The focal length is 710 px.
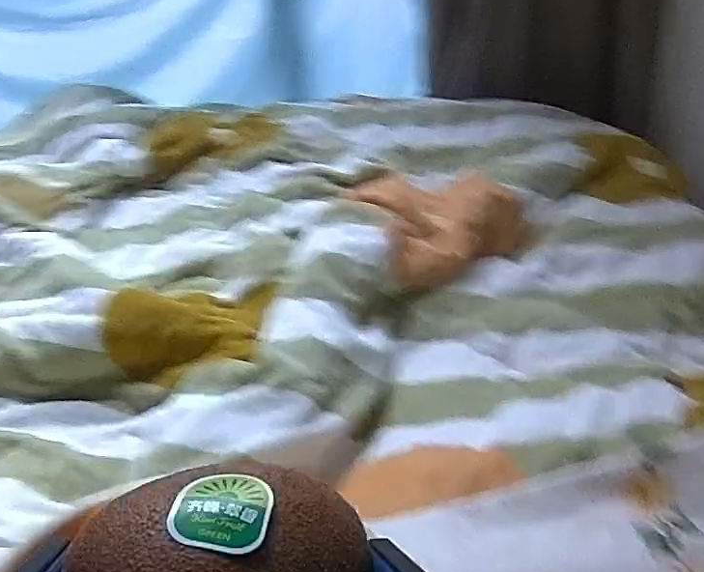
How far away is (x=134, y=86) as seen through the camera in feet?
4.505

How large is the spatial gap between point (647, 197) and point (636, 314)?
0.273m

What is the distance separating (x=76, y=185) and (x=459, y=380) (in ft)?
1.977

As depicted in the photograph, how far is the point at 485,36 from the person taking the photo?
49.79 inches

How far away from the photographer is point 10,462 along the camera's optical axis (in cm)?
57.5

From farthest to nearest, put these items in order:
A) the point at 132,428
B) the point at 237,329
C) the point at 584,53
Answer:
the point at 584,53
the point at 237,329
the point at 132,428

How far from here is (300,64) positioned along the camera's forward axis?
4.662ft

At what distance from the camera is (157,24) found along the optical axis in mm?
1320

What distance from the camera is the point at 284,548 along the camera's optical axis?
0.361ft

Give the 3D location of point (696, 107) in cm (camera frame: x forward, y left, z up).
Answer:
(111.4, -60.0, 31.6)

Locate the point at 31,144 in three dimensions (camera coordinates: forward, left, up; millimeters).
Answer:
(1055, 498, 238)

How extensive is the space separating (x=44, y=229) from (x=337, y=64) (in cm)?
79.8

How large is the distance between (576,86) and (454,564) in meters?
1.208

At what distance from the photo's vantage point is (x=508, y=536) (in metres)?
0.333

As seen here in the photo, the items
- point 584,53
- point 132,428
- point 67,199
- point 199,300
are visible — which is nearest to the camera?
point 132,428

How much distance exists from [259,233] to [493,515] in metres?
0.573

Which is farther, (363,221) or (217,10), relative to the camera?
(217,10)

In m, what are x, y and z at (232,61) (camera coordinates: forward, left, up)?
(1.391, 0.225, 0.455)

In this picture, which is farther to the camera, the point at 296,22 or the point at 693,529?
the point at 296,22

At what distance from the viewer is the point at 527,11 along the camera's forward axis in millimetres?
1240

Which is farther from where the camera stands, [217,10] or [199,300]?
[217,10]

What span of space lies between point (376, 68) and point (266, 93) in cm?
23.4

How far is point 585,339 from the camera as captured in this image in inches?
28.43
